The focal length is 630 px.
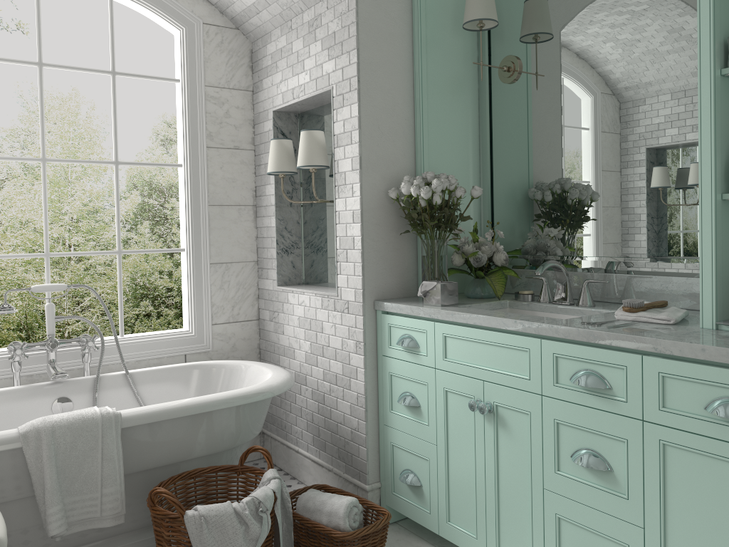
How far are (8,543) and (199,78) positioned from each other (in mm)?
2663

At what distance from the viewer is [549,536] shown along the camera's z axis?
7.70ft

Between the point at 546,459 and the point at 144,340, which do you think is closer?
the point at 546,459

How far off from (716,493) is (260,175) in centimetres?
306

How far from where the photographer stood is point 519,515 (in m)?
2.47

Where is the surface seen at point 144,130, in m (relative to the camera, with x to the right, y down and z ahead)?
(-3.05, -1.61, 8.73)

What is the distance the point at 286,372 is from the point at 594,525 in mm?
1703

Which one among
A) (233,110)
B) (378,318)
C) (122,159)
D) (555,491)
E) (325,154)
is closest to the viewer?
(555,491)

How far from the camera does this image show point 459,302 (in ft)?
10.0

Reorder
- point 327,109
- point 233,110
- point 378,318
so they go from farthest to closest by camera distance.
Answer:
point 233,110
point 327,109
point 378,318

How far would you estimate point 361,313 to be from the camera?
10.4ft

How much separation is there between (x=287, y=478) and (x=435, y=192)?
204 centimetres

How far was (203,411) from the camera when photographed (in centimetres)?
280

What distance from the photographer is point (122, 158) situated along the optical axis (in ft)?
28.1

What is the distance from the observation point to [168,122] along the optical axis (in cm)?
891

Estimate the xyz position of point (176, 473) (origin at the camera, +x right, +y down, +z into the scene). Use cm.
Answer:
(-85, 103, 287)

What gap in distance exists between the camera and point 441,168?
3.39 metres

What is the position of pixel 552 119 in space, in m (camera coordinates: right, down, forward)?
(0.94, -0.64, 3.15)

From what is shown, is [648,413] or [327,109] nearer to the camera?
[648,413]

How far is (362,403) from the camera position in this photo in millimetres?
3204

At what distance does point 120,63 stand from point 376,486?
24.0ft

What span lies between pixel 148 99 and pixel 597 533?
818 cm

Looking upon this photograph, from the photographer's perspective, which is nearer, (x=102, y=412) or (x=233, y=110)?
(x=102, y=412)
